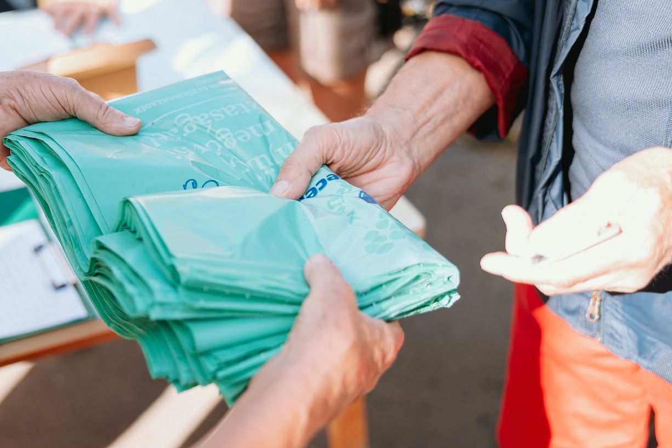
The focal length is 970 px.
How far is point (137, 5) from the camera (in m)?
1.23
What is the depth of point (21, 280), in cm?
85.3
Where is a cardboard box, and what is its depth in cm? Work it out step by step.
Position in the image: (100, 67)
Opposite edges: (22, 69), (155, 48)
Apparent span = √((155 − 22)² + (69 − 48)²) = 135 px
True span ≈ 13.6 cm
Depth = focal length × true span ÷ apparent span = 970 × 13.6 ÷ 135 = 97.7 cm
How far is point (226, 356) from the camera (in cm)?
57.2
